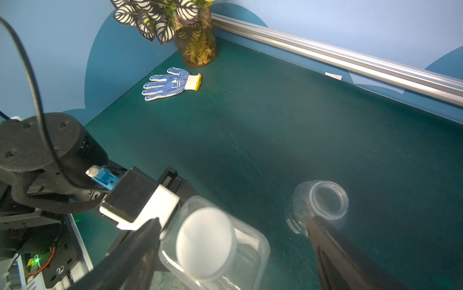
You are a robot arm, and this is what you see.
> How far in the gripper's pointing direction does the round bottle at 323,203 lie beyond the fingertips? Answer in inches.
3.1 in.
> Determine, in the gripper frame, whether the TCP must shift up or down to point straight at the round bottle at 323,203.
Down.
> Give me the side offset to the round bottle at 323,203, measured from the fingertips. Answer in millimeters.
Right: 109 mm.
